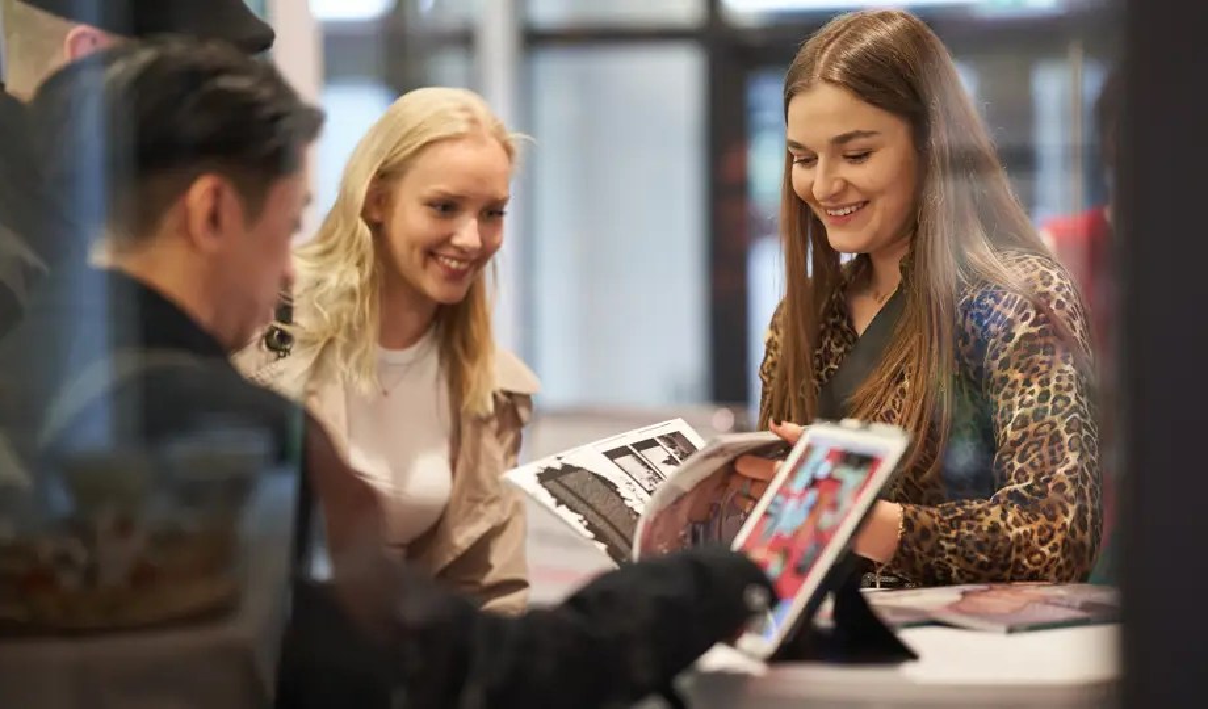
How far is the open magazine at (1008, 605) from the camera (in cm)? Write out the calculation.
Opposite edges: (874, 607), (1118, 607)
Actual size ≈ 29.6 cm
Apparent size = 1118 − 874 = 244 px
Focal length ≈ 1500 px
Depth = focal length × actual size / apparent size = 1500 × 29.6 / 244 = 182.0 cm
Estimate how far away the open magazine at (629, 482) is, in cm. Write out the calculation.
Opposite edges: (528, 495), (787, 445)
Actual size ≈ 33.3 cm
Apparent size = √((787 − 528)² + (495 − 445)²) = 264 px
Depth = focal length × actual size / apparent size = 1500 × 33.3 / 264 = 189.2 cm
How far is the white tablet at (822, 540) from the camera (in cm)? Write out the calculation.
Opposite edges: (823, 422), (823, 663)
Actual size ≈ 27.3 cm
Apparent size = 663 − 422 = 241 px
Depth = focal length × actual size / apparent size = 1500 × 27.3 / 241 = 169.9 cm
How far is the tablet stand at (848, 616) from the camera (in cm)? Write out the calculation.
Opposite edges: (772, 657), (918, 657)
Actual size ≈ 16.7 cm
Apparent size = 918 − 772 = 146 px
Depth = focal length × actual size / apparent size = 1500 × 16.7 / 146 = 171.6 cm
